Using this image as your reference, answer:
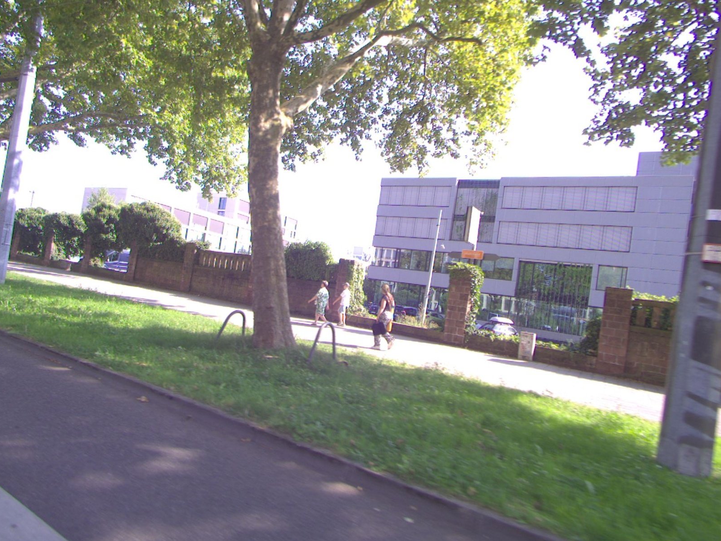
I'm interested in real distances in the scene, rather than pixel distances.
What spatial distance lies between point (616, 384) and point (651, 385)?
150cm

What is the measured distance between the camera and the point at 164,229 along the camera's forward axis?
24.4 metres

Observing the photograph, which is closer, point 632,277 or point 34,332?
point 34,332

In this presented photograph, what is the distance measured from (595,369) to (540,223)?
3678 cm

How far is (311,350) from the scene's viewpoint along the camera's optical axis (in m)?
8.19

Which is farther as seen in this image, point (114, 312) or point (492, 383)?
point (114, 312)

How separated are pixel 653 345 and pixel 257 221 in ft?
37.7

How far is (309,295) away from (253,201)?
10.8m

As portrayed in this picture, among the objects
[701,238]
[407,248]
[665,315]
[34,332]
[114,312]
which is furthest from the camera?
[407,248]

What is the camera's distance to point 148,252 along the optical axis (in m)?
24.4

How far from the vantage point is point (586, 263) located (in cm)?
4462

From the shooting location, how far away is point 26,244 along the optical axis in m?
31.8

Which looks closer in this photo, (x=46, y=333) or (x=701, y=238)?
(x=701, y=238)

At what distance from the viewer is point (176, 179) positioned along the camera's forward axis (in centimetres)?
2276

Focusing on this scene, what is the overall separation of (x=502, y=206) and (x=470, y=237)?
35931 mm

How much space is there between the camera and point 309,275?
18866mm

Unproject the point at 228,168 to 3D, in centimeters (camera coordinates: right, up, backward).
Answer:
(-693, 513, -2321)

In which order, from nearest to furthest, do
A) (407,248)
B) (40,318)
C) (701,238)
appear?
(701,238) → (40,318) → (407,248)

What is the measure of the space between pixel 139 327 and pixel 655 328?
13.5 metres

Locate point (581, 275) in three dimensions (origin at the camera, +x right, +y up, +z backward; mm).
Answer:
(21856, -506, -44676)

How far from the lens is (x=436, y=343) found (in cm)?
1530

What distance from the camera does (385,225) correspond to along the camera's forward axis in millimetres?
56120

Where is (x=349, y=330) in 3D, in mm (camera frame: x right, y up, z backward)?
(-405, -2001, -15444)
